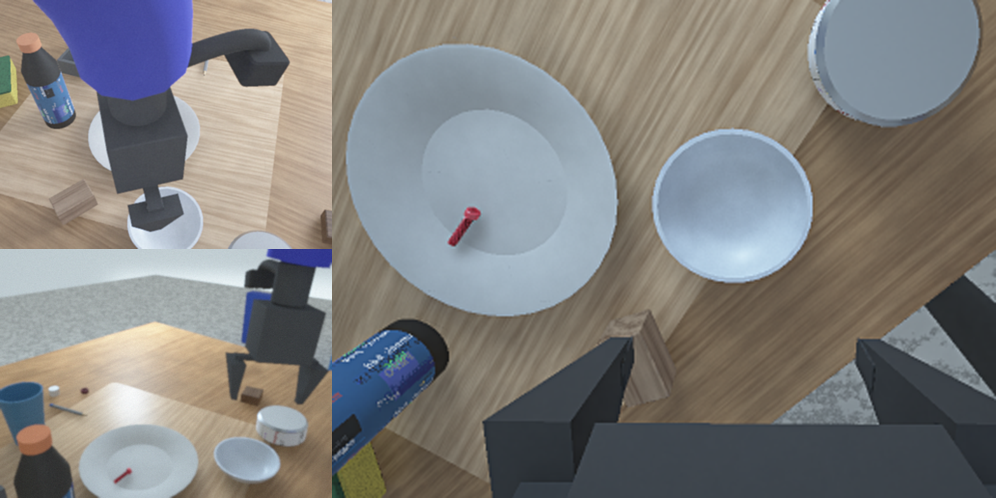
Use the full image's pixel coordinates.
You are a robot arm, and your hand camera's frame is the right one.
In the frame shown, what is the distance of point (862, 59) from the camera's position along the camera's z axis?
0.604ft

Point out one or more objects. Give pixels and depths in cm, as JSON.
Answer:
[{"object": "can", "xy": [896, 40], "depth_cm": 17.7}, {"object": "bowl", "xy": [732, 204], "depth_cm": 26.2}, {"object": "plate", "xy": [489, 163], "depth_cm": 28.5}, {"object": "block", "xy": [649, 358], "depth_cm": 28.9}, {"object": "bolt", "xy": [464, 226], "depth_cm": 29.9}]

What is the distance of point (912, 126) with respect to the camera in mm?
223

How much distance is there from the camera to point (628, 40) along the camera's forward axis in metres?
0.24

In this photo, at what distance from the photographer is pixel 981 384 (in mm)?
934

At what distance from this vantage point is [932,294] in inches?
10.35

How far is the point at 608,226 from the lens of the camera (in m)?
0.27

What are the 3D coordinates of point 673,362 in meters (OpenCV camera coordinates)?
(0.010, 0.082, 0.325)

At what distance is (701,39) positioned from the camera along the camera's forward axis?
0.23 m

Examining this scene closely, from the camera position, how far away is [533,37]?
0.818ft
